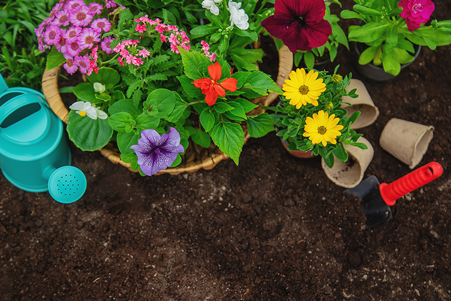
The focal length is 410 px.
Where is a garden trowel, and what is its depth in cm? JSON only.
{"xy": [390, 192], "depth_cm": 71.7}
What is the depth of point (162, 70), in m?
0.583
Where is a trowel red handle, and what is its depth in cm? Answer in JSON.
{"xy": [409, 182], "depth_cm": 67.2}
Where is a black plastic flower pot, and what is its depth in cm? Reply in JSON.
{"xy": [375, 70], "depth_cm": 75.9}
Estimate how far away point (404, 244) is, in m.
0.736
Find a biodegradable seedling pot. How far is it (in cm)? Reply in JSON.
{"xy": [406, 140], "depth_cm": 72.6}
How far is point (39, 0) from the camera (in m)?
0.778
